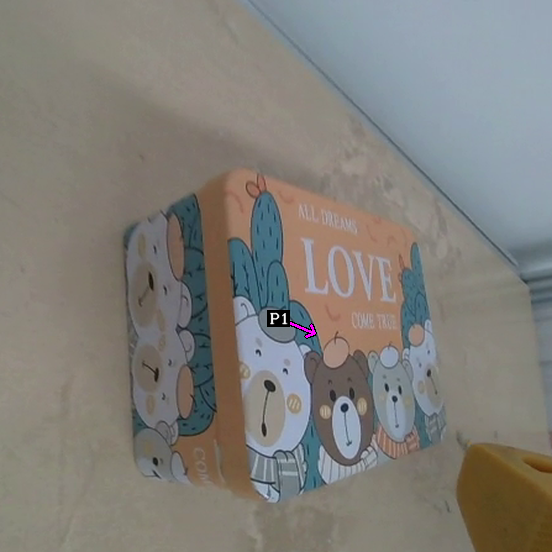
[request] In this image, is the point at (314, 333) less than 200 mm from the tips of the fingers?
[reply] Yes.
